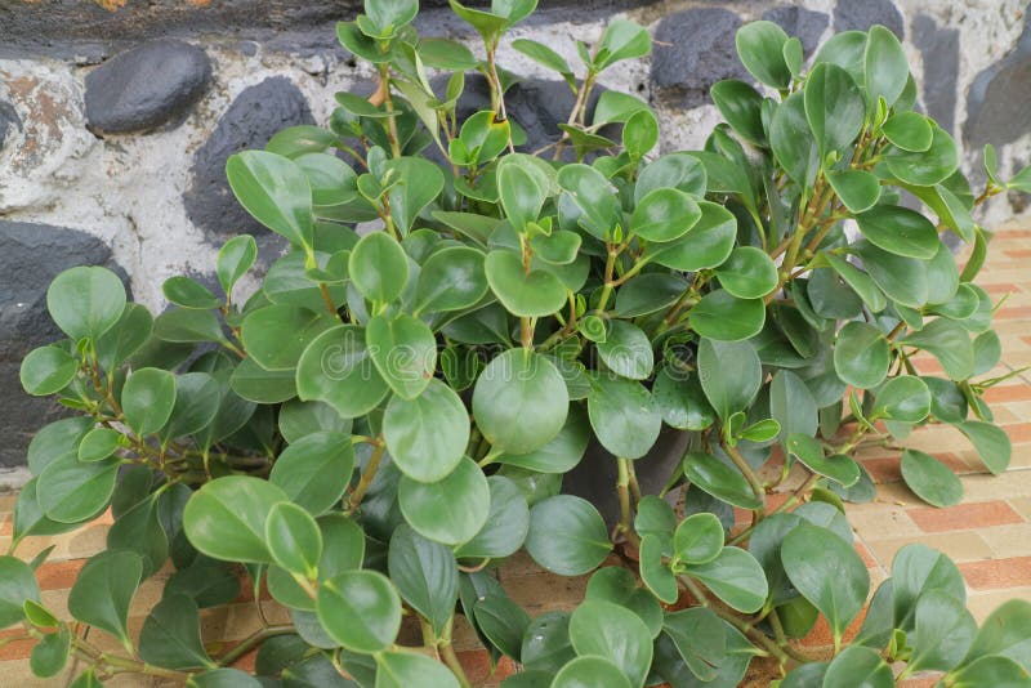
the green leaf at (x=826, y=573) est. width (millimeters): 42
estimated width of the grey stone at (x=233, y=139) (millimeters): 82
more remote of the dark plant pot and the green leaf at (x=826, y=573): dark plant pot
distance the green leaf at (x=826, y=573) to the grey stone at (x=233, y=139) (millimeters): 534
